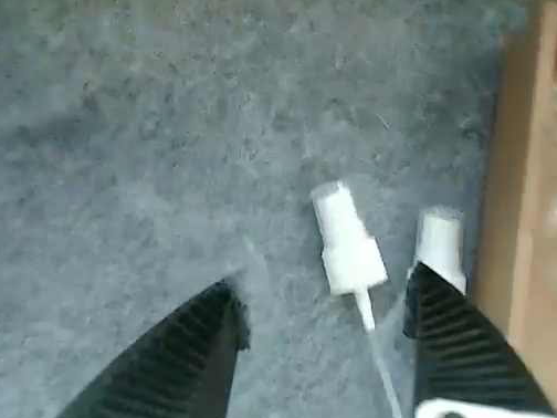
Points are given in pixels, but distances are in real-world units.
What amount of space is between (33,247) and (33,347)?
0.137 feet

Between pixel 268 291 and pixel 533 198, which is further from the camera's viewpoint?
pixel 268 291

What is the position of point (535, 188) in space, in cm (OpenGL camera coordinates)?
(8.4, 0.7, -16.4)

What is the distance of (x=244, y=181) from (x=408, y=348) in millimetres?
95

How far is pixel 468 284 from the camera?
20.2 cm

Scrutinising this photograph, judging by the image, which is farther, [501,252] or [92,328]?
[92,328]

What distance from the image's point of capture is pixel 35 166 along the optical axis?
0.687 feet

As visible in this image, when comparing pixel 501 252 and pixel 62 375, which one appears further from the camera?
pixel 62 375

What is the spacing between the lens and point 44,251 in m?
0.208

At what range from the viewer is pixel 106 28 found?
8.25 inches

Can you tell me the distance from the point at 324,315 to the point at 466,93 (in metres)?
0.107

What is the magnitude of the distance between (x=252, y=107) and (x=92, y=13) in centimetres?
7.8

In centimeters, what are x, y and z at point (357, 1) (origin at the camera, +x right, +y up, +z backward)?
(3.2, 8.5, -20.6)

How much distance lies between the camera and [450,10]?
0.670ft

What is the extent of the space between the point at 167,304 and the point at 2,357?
73 mm

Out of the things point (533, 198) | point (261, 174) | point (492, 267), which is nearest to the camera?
point (533, 198)

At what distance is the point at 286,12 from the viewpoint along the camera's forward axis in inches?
8.14

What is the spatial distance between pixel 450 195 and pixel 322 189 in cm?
5.2

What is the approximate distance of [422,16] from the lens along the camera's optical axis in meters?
0.205

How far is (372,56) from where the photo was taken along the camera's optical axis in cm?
20.5

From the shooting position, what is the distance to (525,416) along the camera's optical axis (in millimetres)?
81

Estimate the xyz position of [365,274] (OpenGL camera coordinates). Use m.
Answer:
(0.032, -0.024, -0.184)

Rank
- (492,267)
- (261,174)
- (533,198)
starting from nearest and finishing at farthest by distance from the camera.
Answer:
1. (533,198)
2. (492,267)
3. (261,174)
